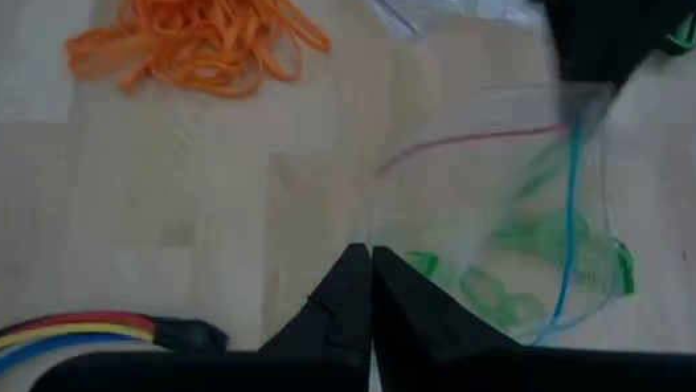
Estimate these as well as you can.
Point [384, 284] or point [216, 146], farther from camera? point [216, 146]
Work out how far point [101, 101] is from the camera's viewpoint. Give it in centimetres. Just the number. 26.8
What depth does the camera see point [240, 245] at? Give it in centimetres. Just the number. 26.0
Which is farther from the spot the photo was taken from, point [338, 346] or point [363, 24]? point [363, 24]
What's the distance from my viewpoint to point [35, 130]? Give it in centimetres. Just the number. 25.3
distance point [35, 130] and point [338, 346]
Give it in centimetres. Just the number. 27.8
What is the Euclidean distance between point [240, 245] and point [101, 101]? Give it in centimetres. Just the number. 13.1
